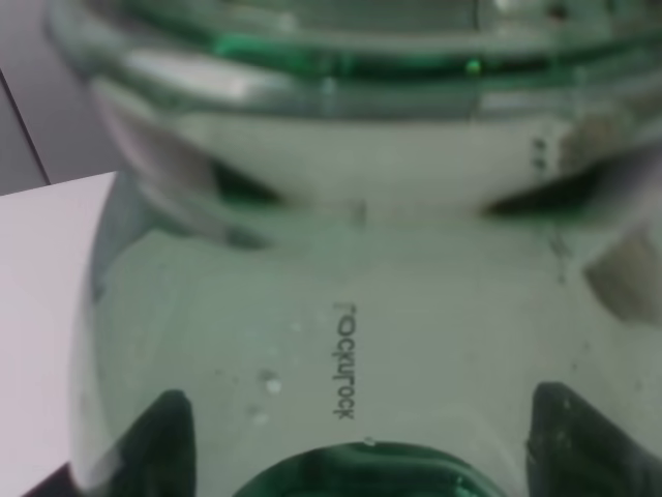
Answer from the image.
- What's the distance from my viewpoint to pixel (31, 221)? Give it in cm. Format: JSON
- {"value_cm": 36.7}
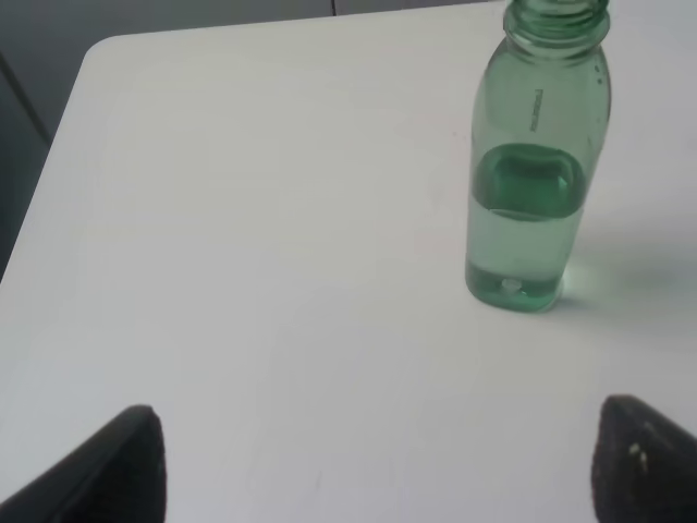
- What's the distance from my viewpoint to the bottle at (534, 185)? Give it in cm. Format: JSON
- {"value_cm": 34.6}
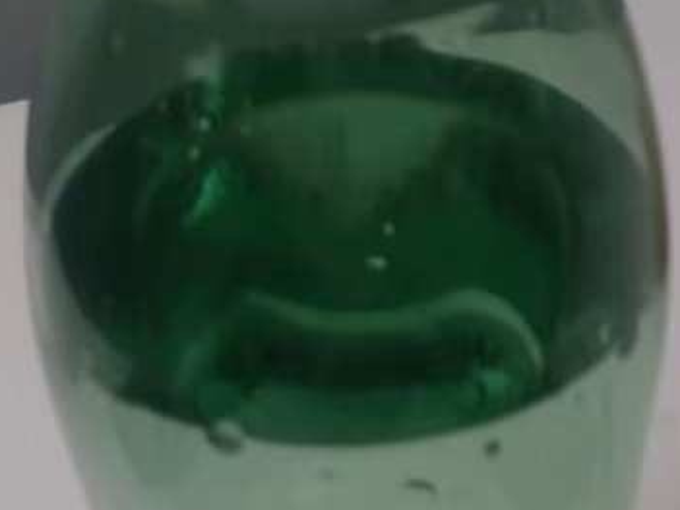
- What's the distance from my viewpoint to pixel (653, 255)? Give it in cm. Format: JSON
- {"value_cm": 34.5}
